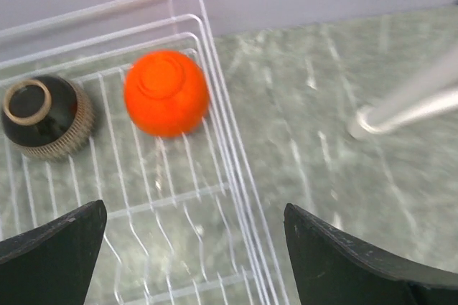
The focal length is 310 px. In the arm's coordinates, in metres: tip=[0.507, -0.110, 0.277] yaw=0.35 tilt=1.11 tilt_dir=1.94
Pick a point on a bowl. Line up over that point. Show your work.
Bowl: pixel (47, 117)
Where the gripper would land: (209, 230)
Error right in the picture ≈ -0.186 m
Error up in the picture ≈ 0.124 m
Picture right, in the arm's axes = (cos(yaw), sin(yaw)) = (cos(0.35), sin(0.35)) = (0.939, 0.343)
Picture up, in the arm's axes = (-sin(yaw), cos(yaw)) = (-0.343, 0.939)
Move = error right × picture right + error up × picture up = -0.186 × (0.939, 0.343) + 0.124 × (-0.343, 0.939) = (-0.217, 0.053) m
New position = tip + move = (0.507, -0.110) + (-0.217, 0.053) = (0.290, -0.057) m
Distance to move = √((-0.217)² + 0.053²) = 0.223 m
Lined up before the move (within 0.02 m)? 0.223 ≥ 0.02, so no
